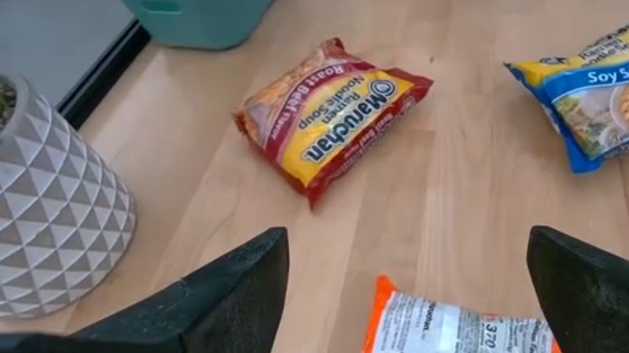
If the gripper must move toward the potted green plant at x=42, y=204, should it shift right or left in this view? Left.
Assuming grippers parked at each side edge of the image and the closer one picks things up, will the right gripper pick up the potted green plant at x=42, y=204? No.
